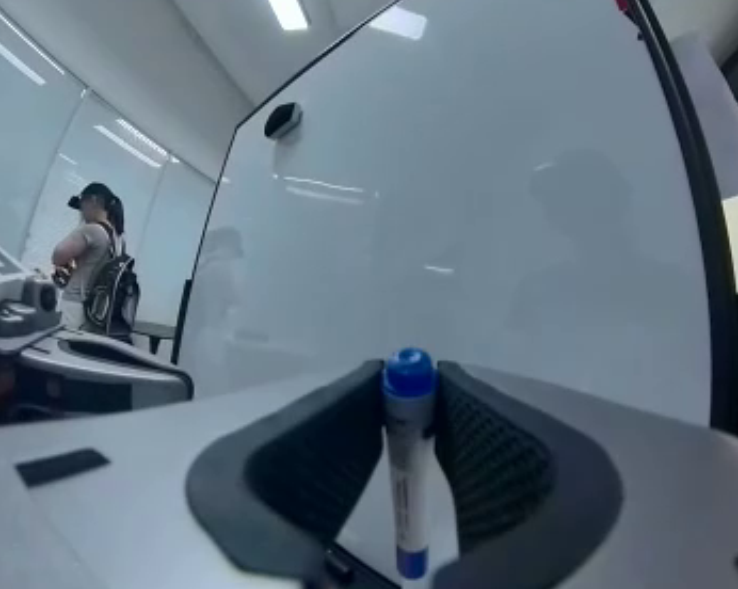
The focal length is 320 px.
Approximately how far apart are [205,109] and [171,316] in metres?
2.373

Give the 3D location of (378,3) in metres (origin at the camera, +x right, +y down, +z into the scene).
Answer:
(0.015, -2.251, 1.848)

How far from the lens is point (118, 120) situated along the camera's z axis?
2.478m

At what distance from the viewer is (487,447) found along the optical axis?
3.19 inches

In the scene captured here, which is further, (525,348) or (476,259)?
(476,259)

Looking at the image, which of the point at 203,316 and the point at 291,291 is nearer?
the point at 291,291

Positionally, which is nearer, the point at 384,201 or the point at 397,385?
the point at 397,385

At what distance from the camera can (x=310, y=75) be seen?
0.677 metres

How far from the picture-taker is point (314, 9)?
2040mm

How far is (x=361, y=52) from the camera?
520 mm

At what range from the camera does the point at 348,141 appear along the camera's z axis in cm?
49.2

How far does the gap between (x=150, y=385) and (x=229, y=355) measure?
1.797 feet

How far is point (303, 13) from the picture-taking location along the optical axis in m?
1.571

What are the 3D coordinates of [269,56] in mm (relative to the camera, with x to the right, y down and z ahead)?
(-1142, -2433, 2740)

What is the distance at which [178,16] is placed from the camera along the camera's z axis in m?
2.299

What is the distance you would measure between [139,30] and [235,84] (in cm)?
130.0

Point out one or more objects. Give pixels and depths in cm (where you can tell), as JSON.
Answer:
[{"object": "person", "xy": [97, 257]}, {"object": "blue cap", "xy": [408, 374], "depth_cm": 10.8}]

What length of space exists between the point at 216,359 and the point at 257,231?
316 millimetres
